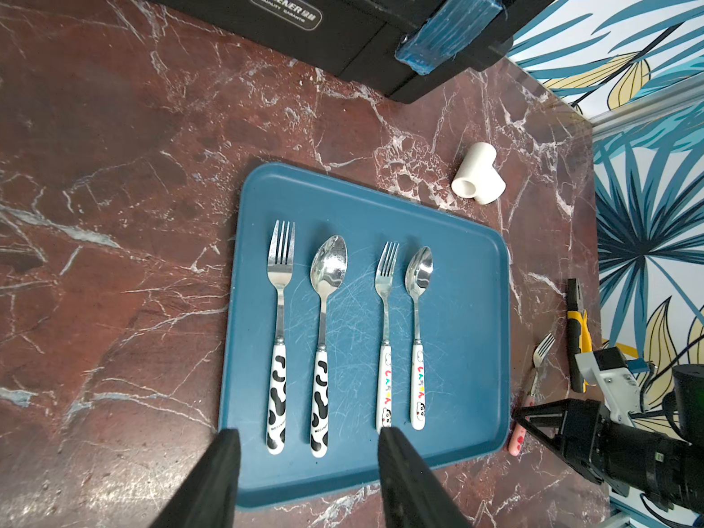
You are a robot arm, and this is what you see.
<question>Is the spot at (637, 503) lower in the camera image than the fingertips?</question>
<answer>yes</answer>
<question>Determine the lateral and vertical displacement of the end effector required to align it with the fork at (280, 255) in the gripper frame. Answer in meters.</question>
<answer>left by 0.025 m and down by 0.023 m</answer>
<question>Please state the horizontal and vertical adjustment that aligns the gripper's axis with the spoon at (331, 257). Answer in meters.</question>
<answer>right by 0.020 m and down by 0.026 m</answer>
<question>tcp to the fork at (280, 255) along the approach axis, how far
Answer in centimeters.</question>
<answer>18.1 cm</answer>
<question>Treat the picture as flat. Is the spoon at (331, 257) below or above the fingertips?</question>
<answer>above</answer>
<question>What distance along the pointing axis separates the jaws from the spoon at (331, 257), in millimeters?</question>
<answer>184 mm</answer>
